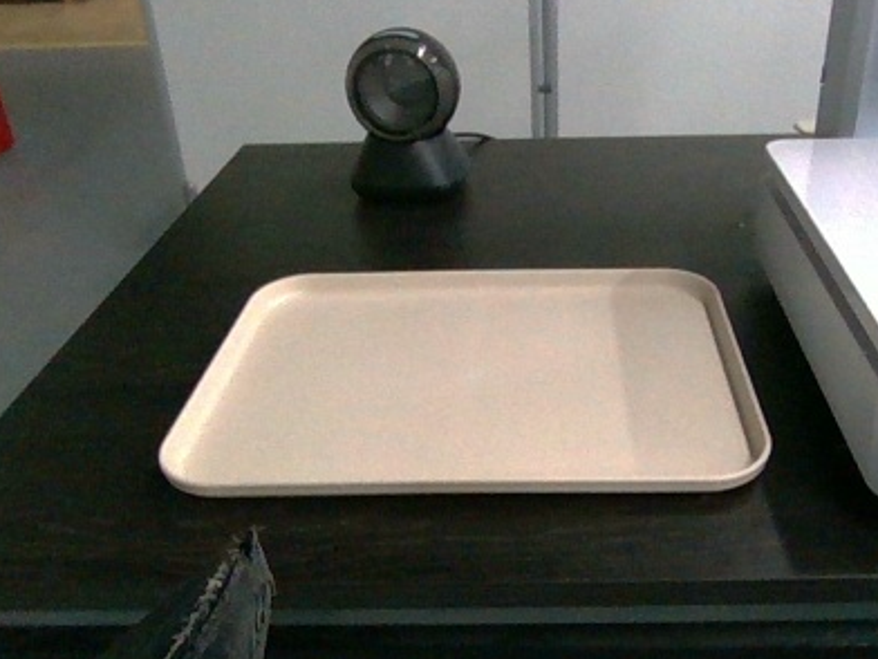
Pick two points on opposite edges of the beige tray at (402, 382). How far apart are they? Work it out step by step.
Actual span ≈ 29.8 cm
Edge pixels: (197, 385), (746, 378)
Apparent span = √((746 − 197)² + (385 − 378)²) = 549 px
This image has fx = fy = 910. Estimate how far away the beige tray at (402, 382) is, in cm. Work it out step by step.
Distance from the camera = focal length × actual span / apparent span = 910 × 29.8 / 549 = 49.4 cm
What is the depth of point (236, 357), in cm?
52.9
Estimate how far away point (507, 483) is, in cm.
41.9
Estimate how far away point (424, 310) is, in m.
0.581
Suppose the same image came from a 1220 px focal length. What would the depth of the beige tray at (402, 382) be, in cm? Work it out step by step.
Distance from the camera = focal length × actual span / apparent span = 1220 × 29.8 / 549 = 66.2 cm
